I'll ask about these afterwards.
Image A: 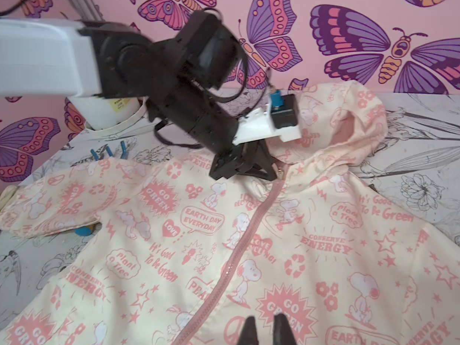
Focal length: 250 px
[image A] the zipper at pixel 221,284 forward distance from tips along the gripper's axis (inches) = 7.0
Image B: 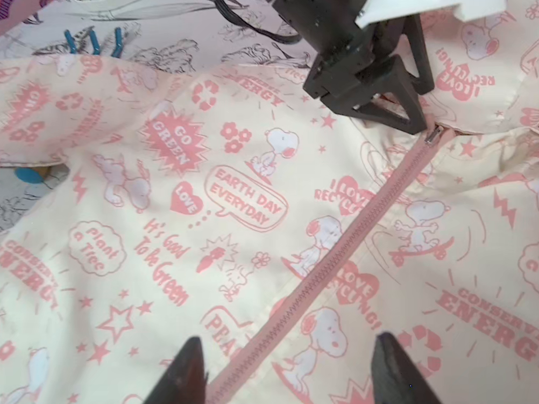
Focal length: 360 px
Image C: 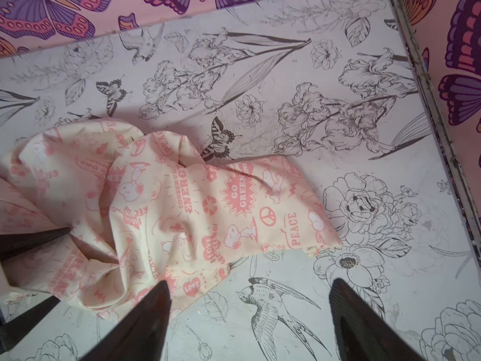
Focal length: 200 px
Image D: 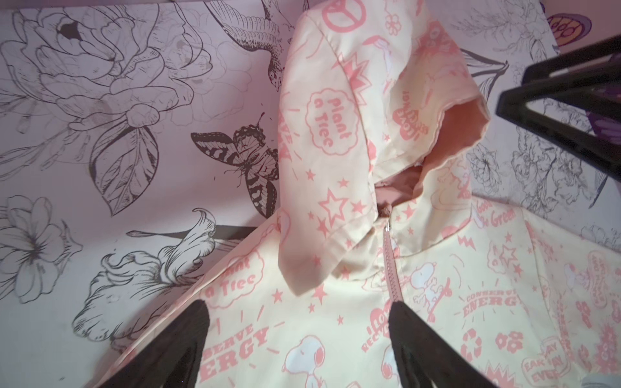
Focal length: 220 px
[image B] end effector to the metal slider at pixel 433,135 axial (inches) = 8.8
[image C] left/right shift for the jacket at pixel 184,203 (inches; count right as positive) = -3.8
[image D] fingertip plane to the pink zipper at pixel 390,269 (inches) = 3.7
